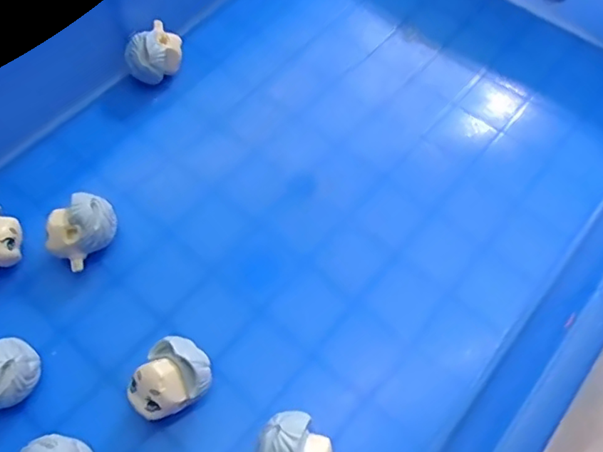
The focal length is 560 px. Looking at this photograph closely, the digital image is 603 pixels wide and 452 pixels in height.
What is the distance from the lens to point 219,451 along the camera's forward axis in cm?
20.0

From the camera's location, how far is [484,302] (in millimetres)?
227

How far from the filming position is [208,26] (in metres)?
0.299

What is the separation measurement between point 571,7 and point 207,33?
0.631 feet

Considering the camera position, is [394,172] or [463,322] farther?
[394,172]

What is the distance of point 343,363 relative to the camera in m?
0.215

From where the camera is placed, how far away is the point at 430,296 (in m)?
0.228

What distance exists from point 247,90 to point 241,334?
0.407 feet

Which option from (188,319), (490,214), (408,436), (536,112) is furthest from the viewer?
(536,112)

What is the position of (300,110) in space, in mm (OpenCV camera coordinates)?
(-1, -56, 271)

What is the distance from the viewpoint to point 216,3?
304 mm

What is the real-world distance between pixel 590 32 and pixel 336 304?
205 mm

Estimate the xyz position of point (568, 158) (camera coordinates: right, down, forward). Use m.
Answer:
(0.125, -0.031, 0.262)

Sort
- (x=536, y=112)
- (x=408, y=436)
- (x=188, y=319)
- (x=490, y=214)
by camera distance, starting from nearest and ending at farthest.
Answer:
(x=408, y=436) → (x=188, y=319) → (x=490, y=214) → (x=536, y=112)

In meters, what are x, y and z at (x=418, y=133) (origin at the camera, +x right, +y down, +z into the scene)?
(0.055, -0.044, 0.267)

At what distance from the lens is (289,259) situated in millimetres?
233

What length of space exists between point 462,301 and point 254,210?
0.095 meters

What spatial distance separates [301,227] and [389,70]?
101mm

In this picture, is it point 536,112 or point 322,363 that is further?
point 536,112

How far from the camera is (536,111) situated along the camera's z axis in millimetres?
276

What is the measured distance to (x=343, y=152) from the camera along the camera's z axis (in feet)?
0.855

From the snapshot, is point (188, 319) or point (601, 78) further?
point (601, 78)

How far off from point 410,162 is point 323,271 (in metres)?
0.069
